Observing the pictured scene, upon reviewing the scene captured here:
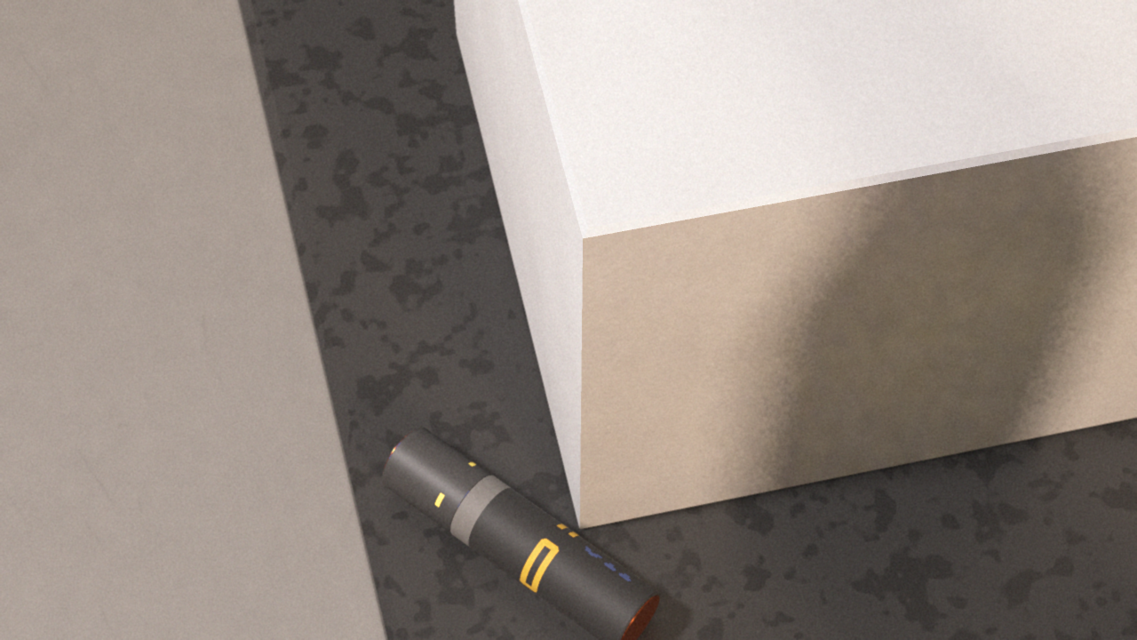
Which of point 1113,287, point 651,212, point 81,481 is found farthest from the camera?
point 81,481

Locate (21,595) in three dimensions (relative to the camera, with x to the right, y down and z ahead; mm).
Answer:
(-286, 144, 1042)

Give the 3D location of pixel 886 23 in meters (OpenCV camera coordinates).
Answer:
(0.039, -0.037, 0.247)

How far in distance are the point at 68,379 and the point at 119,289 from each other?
0.208 ft

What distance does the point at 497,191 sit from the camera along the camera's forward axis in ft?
1.065

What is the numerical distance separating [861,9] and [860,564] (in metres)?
0.088

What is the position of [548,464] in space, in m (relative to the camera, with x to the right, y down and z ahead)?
(-0.003, 0.022, 0.302)

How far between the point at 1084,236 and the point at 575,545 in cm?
8.3

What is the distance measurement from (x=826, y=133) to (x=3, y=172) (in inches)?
40.18

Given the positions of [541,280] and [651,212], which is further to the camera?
[541,280]

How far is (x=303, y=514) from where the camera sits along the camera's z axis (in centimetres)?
106.7

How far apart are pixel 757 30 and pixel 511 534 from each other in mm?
83

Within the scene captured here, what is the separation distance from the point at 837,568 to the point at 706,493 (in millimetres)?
22

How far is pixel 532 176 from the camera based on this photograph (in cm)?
27.0

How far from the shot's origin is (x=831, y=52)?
244 mm

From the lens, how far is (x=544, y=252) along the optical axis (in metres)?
0.273

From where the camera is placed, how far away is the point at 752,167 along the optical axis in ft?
0.771

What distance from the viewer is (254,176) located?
118.6cm

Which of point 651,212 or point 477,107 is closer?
point 651,212

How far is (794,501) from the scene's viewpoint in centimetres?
29.9

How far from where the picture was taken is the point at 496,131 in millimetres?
309

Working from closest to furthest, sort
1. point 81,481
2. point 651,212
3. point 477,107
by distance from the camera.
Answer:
point 651,212, point 477,107, point 81,481

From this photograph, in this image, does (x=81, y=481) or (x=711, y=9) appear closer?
(x=711, y=9)
